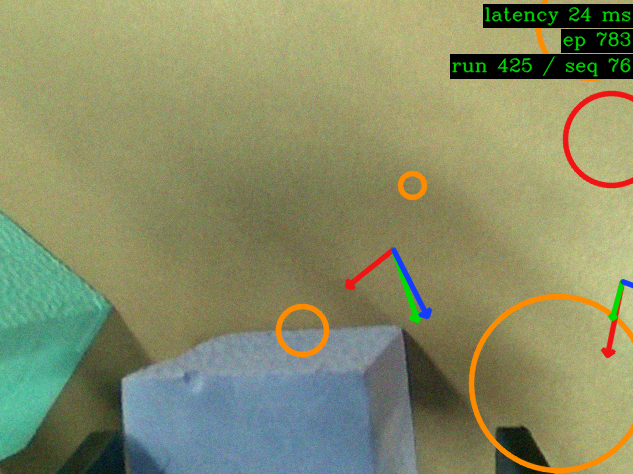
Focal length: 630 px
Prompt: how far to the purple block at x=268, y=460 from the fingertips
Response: 1.3 inches

